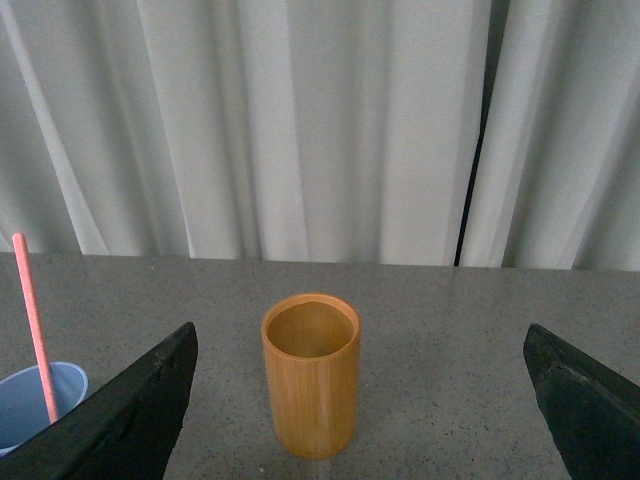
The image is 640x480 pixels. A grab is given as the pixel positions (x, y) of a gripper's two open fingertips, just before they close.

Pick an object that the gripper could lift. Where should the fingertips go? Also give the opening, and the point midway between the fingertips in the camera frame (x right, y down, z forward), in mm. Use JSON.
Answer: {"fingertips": [[258, 350], [365, 347]], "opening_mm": 90, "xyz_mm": [-8, 88, 335]}

